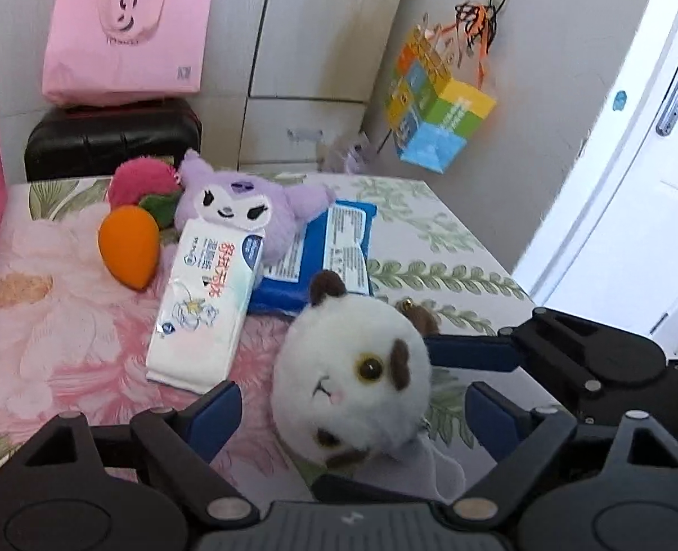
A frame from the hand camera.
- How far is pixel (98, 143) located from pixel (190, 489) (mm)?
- 745 millimetres
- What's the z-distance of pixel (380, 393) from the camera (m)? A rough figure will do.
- 0.14 metres
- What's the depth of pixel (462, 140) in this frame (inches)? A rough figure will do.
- 29 inches
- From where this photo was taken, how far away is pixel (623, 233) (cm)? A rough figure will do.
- 72 centimetres
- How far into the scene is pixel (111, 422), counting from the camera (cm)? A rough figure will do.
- 17 centimetres
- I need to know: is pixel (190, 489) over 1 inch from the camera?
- Yes
